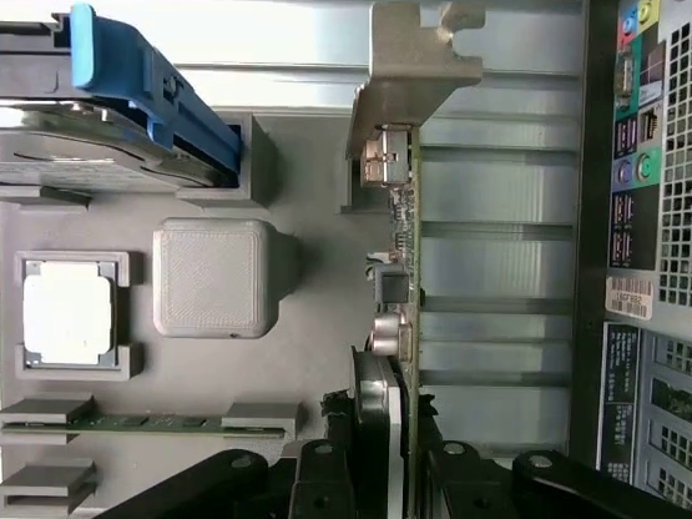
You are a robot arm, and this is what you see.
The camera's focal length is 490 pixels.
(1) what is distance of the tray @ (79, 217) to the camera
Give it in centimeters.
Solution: 25.7 centimeters.
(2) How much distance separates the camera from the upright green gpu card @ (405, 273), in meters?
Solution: 0.145 meters.
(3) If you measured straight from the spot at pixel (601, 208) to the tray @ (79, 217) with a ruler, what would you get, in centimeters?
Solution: 26.8 centimeters.
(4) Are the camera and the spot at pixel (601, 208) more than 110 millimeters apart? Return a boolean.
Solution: True
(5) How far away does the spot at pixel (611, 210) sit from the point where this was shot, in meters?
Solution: 0.241 meters.
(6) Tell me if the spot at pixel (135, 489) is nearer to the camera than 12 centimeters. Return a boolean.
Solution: False
